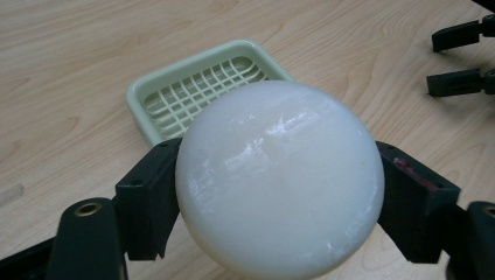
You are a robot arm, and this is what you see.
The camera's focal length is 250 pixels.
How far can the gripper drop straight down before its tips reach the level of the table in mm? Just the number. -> 83
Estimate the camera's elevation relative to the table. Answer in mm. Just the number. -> 184
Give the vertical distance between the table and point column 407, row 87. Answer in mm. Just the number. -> 0
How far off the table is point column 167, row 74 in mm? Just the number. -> 29
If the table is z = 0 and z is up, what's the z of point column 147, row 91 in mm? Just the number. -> 24
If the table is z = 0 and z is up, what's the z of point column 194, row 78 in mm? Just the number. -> 19
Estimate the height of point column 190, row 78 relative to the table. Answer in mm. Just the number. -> 20
